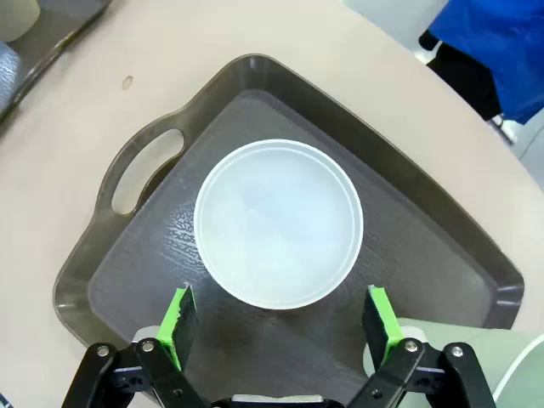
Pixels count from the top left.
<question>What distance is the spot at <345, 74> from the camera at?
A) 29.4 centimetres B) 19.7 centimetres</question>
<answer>A</answer>
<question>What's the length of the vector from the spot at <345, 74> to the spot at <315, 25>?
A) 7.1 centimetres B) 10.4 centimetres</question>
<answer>A</answer>
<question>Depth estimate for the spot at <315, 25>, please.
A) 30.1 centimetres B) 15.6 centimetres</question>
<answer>A</answer>
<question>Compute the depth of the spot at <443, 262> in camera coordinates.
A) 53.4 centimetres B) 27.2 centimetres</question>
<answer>B</answer>
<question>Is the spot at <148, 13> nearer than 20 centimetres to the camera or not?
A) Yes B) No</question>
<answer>B</answer>
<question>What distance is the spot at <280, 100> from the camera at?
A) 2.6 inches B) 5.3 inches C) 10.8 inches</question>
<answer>C</answer>
